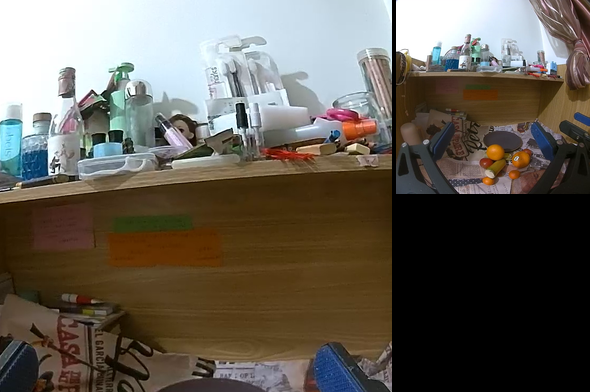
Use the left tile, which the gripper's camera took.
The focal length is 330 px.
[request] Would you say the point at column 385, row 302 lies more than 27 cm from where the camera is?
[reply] yes
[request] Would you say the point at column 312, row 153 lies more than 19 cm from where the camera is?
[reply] yes
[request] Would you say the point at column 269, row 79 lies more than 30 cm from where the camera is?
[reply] yes
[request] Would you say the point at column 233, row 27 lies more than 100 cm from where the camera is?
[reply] no
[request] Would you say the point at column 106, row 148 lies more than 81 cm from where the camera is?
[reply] no
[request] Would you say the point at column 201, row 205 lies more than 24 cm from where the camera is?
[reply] yes
